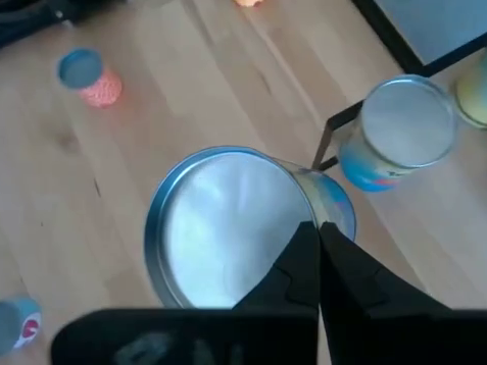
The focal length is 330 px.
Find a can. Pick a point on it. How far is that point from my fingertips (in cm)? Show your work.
Where the fingertips would meet: at (311, 235), depth ~ 10.9 cm
Can: at (401, 139), depth ~ 22.7 cm
Ahead = object depth - fingertip depth = 22.7 - 10.9 = 11.8 cm
Right of the fingertips ~ 7.4 cm
Down from the fingertips ~ -4.6 cm
Total distance = sqrt(ahead**2 + right**2 + down**2) = sqrt(11.8**2 + 7.4**2 + (-4.6)**2) = 14.7 cm
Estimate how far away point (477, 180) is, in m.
0.316
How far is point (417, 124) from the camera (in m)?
0.229
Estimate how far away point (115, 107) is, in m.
0.500
